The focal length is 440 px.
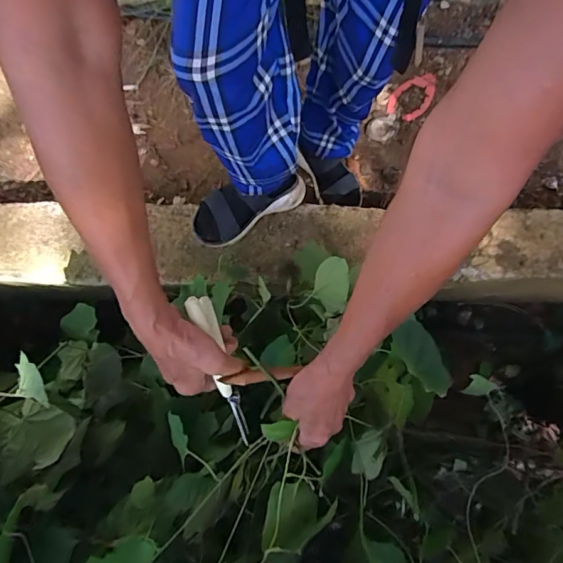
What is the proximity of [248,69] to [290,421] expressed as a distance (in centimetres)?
40.3

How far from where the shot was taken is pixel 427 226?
278mm

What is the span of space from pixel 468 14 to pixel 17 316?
5.223 ft

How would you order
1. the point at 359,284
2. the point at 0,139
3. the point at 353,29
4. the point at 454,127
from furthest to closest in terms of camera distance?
the point at 0,139 → the point at 353,29 → the point at 359,284 → the point at 454,127

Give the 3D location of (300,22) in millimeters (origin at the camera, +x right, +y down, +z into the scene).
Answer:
(27, -345, 581)

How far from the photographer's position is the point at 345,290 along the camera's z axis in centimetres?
49.0

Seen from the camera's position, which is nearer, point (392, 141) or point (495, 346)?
point (392, 141)

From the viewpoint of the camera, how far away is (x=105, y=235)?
0.32 metres

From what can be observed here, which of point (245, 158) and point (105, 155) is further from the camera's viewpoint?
point (245, 158)

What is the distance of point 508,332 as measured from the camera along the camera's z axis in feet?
4.04

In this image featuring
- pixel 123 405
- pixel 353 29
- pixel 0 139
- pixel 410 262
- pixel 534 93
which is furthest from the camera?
pixel 0 139

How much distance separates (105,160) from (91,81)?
0.05 meters

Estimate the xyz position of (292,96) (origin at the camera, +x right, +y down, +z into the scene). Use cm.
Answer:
(1.7, -26.6, 62.8)

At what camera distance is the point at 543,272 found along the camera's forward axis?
836 millimetres

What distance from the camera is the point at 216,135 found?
0.59 meters

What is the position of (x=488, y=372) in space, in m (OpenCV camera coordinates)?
(0.589, 0.258, 1.222)

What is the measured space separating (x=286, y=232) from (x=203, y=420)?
16.02 inches

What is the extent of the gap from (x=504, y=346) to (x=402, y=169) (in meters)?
0.60

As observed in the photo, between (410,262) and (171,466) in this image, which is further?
(171,466)

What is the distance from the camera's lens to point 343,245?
0.87 meters

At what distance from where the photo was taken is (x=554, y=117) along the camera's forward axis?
0.690 feet

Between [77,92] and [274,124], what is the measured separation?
1.351ft

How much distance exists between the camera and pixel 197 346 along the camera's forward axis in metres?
0.39
